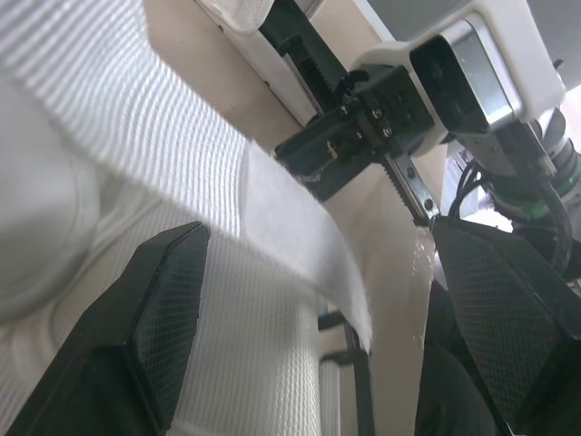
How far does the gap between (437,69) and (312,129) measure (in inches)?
2.22

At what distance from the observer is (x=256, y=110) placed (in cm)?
23.6

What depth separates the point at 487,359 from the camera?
73mm

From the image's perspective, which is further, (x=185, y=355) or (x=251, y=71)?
(x=251, y=71)

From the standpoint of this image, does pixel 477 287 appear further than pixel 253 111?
No

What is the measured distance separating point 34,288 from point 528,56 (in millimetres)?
162

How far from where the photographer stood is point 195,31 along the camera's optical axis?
22.6 centimetres

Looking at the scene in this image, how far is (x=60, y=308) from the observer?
9.9 centimetres

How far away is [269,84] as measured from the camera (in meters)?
0.257

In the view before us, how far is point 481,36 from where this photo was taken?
4.38 inches

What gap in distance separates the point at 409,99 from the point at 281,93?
11.6cm

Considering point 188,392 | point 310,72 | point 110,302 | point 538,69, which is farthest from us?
point 310,72

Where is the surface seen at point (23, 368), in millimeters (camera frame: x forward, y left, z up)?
(90, 69, -39)

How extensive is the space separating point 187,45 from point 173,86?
0.168 metres

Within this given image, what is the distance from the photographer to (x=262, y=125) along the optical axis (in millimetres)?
234

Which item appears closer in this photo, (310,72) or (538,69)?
(538,69)

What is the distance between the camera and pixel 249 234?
0.261ft

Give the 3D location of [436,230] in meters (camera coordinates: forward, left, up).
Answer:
(0.096, -0.039, -0.004)

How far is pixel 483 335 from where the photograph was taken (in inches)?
2.94

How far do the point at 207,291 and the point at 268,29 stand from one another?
0.197 m

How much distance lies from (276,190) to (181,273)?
0.101ft

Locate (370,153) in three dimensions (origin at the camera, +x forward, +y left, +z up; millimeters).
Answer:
(171, -38, 30)

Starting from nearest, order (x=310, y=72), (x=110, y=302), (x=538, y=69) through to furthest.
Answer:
1. (x=110, y=302)
2. (x=538, y=69)
3. (x=310, y=72)
